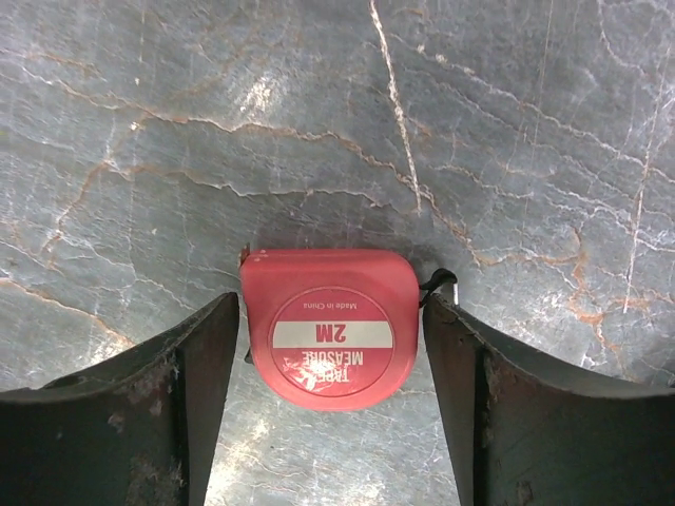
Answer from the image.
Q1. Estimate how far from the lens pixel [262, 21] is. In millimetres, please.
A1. about 128 millimetres

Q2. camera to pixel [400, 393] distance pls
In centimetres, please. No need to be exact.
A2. about 17 centimetres

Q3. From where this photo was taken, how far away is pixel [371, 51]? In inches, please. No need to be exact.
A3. about 5 inches

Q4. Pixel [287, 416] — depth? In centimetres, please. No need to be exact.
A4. about 18 centimetres

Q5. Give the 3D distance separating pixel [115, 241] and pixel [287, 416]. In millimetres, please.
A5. about 98 millimetres

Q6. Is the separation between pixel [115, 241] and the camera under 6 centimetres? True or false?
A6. false

